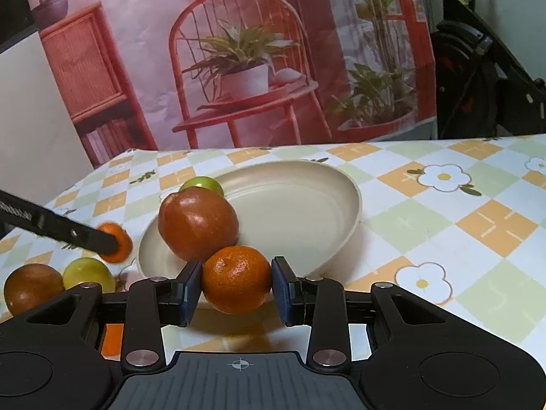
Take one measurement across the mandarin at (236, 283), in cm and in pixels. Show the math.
Physical size ≈ 3.1 cm
Edge pixels: (236, 246), (236, 314)
Apparent size = 314 − 246 = 68 px
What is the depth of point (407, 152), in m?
0.329
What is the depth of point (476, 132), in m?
0.950
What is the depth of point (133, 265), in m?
0.290
